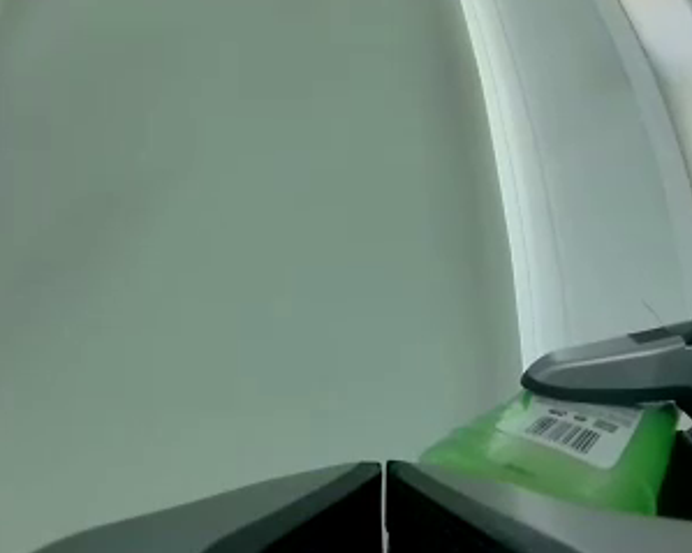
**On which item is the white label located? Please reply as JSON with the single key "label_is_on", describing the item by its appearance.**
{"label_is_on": "green translucent package"}

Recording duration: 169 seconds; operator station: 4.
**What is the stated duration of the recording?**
169 seconds

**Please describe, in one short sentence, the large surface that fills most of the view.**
It is a smooth, plain, grey-green surface.

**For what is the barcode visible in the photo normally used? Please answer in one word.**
Scanning

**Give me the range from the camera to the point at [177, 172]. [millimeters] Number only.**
326

